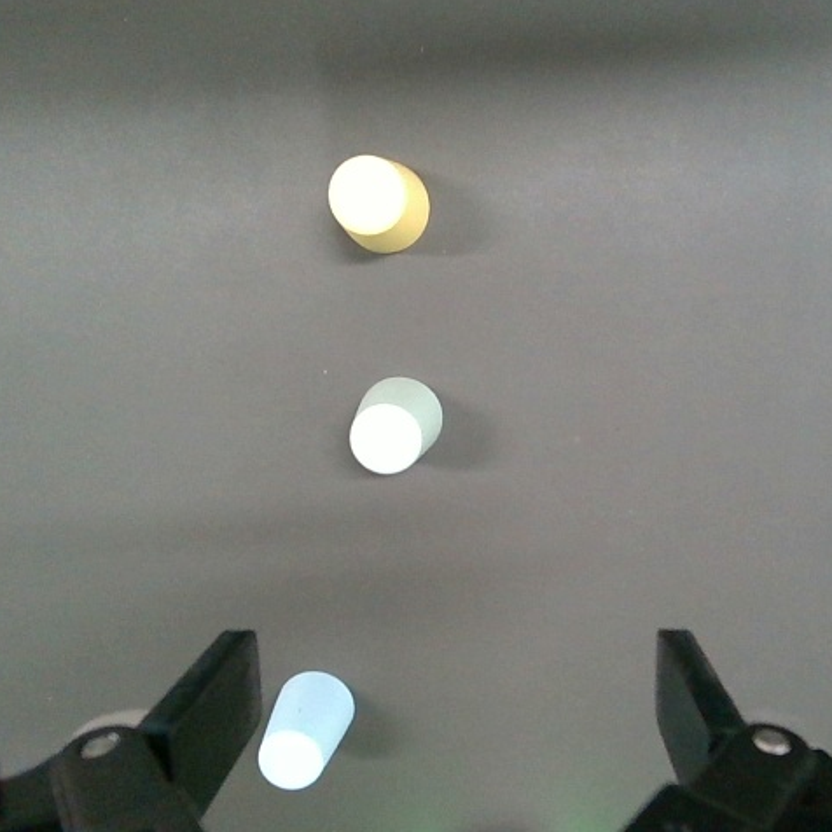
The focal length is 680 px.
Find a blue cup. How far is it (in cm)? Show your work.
Position in the image: (305, 731)
Opposite edges: (272, 715), (338, 748)
Size in pixels = sqrt((338 - 272)^2 + (748 - 715)^2) = 74 px
Physical size: about 6.6 cm
Depth = focal length * physical size / size in pixels = 680 * 6.6 / 74 = 60.6 cm
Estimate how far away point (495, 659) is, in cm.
65.2
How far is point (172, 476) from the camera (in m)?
0.62
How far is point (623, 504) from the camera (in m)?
0.62
